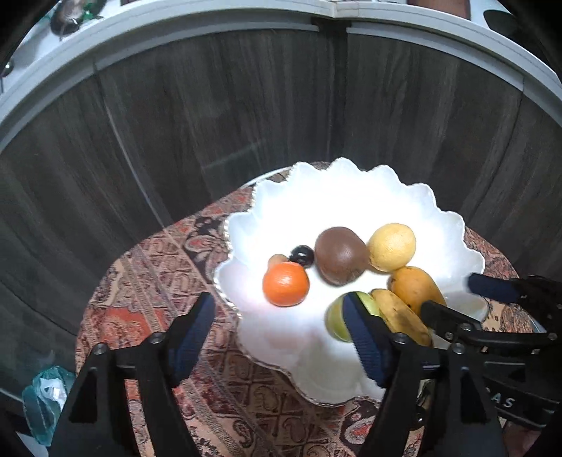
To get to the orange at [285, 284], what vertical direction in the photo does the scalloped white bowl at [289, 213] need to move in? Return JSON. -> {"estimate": "down"}
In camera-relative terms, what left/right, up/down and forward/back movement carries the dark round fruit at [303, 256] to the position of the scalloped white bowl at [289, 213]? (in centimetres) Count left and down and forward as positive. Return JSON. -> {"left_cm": 1.3, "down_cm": -4.9, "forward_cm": 3.2}
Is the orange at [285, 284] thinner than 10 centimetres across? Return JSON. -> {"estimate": true}
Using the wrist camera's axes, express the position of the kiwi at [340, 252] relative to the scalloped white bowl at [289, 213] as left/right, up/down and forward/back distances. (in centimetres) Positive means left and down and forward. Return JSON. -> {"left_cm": -4.5, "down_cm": 4.4, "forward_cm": -6.5}
